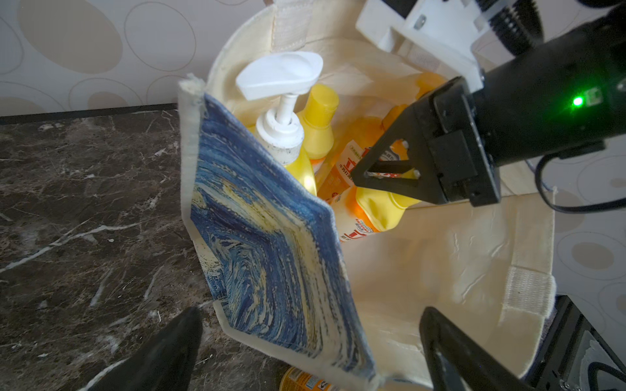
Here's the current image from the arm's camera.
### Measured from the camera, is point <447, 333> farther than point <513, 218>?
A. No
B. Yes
A

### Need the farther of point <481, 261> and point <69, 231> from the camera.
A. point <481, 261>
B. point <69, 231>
B

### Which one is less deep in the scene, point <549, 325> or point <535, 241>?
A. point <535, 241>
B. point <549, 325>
A

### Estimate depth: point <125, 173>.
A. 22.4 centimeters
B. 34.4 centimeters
B

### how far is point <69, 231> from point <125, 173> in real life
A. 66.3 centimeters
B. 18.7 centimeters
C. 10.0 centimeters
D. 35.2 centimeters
C

